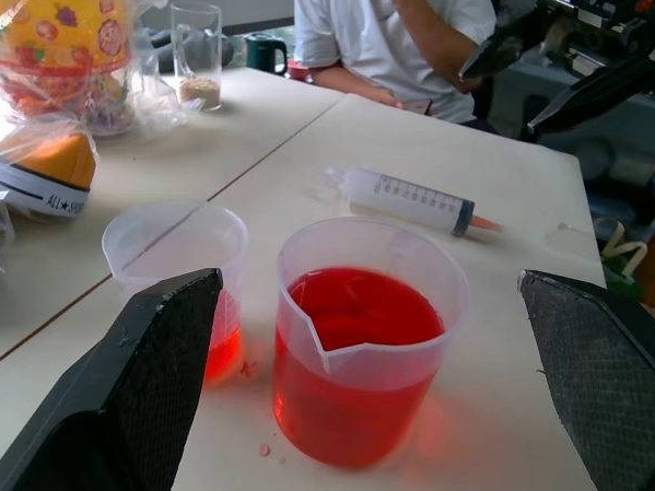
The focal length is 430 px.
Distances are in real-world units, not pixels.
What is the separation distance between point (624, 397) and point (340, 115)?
0.653 meters

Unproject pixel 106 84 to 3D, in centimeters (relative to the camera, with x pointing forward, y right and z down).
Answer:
(46.4, -23.7, -17.3)

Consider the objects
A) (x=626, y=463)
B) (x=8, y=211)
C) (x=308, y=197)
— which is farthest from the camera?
(x=308, y=197)

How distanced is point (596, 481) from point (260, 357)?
0.772ft

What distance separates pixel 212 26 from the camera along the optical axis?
0.579 metres

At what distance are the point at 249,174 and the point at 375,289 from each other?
27.5 cm

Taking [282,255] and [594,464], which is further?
[282,255]

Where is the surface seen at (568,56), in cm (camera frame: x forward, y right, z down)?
(29.1, 16.4, -12.9)

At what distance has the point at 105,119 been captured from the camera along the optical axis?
0.472 m

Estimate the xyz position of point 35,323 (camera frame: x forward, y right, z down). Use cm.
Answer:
(27.8, -19.0, 5.1)

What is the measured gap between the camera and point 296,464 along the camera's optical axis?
0.233 meters

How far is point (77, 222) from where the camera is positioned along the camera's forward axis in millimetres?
368

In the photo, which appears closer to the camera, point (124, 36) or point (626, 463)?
point (626, 463)

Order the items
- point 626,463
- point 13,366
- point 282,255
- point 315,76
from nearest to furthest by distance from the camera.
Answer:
point 626,463, point 282,255, point 13,366, point 315,76

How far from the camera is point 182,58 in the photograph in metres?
0.585

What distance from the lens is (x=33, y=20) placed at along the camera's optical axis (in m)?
0.399

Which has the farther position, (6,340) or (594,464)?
(6,340)

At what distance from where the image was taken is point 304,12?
0.986 metres

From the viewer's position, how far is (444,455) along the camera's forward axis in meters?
0.249

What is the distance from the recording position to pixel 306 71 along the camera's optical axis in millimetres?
1089

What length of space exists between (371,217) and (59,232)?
0.277m

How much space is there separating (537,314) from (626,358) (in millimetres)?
22
